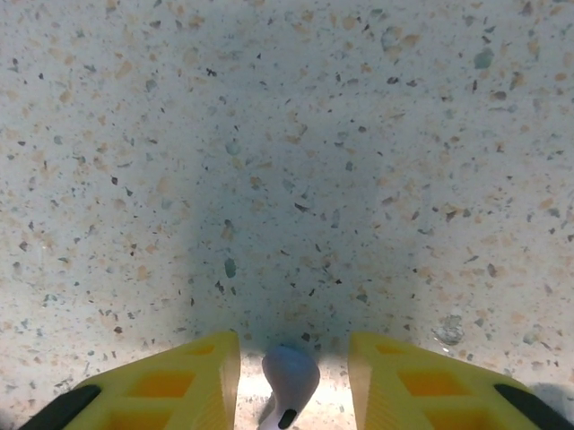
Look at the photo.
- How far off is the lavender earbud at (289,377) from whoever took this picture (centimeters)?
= 9.2
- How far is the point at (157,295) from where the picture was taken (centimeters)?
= 10.4
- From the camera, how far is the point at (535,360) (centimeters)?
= 9.6
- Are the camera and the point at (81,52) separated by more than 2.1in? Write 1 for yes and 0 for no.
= 1
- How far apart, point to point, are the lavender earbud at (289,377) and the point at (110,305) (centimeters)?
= 5.8
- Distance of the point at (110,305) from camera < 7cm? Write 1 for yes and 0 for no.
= 0
